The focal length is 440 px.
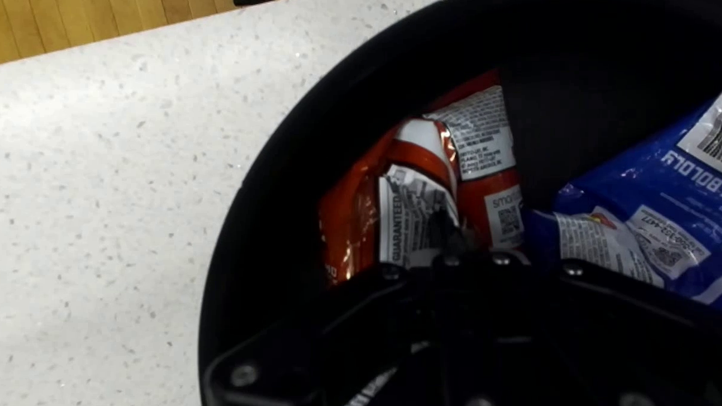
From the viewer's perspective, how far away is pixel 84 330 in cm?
22.1

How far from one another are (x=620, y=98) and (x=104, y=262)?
257 millimetres

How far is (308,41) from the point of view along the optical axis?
0.664ft

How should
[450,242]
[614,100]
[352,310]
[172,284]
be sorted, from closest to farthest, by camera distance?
[352,310], [450,242], [614,100], [172,284]

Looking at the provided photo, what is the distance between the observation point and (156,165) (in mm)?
210

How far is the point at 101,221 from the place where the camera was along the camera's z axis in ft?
0.701

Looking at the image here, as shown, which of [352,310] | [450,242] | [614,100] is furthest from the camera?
[614,100]

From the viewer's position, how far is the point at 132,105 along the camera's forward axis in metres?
0.206

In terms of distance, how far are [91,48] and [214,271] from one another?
0.129 m

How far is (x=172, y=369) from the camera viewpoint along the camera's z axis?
225 millimetres

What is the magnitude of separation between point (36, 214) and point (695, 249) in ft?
0.941

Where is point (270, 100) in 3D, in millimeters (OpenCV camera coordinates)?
(-42, -49, 206)

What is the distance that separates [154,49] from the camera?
203 mm

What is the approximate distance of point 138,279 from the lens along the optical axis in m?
0.218

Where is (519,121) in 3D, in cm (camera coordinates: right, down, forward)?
(7.4, -3.8, 20.2)

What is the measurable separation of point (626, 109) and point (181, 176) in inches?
8.32

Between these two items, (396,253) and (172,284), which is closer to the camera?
(396,253)

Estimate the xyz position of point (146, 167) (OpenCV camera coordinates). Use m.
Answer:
(-0.102, -0.017, 0.210)

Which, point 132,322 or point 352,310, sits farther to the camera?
point 132,322

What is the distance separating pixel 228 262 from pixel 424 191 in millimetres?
74

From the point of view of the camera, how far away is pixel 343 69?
145mm

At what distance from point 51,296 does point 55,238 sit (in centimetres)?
2.9
